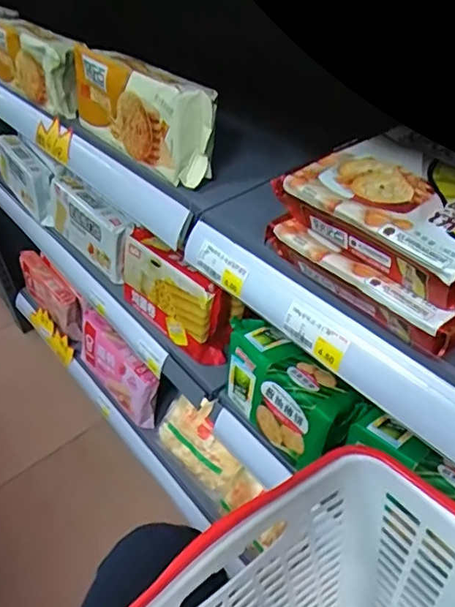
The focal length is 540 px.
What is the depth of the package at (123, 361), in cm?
116.8
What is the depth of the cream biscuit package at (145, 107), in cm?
60.1
